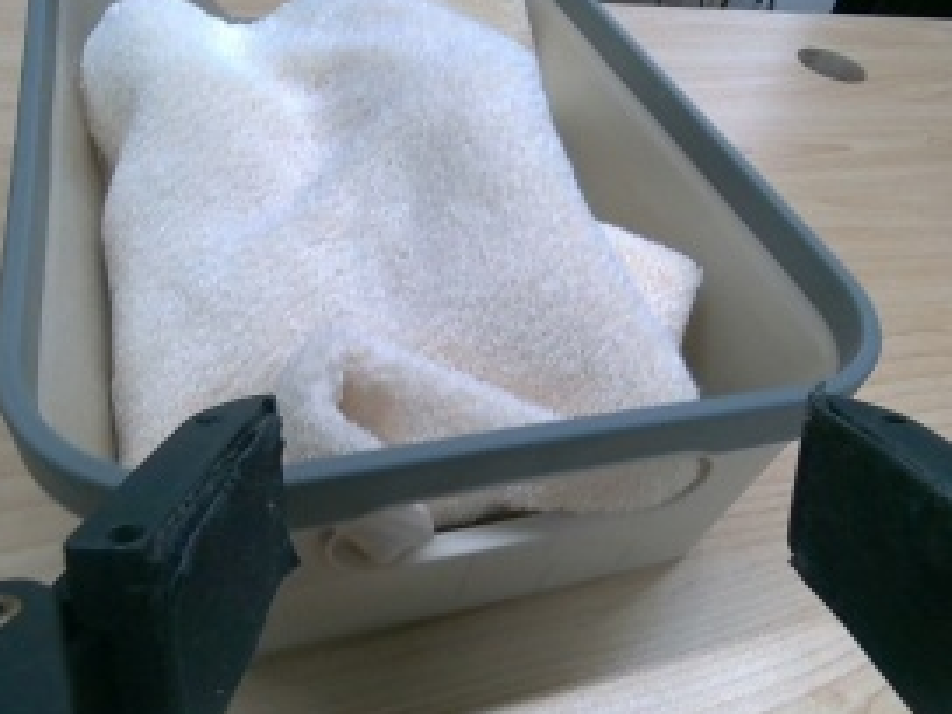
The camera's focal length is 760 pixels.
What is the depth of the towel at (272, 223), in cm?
20.8
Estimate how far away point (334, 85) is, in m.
0.23
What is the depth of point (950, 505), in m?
0.07
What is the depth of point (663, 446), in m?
0.16
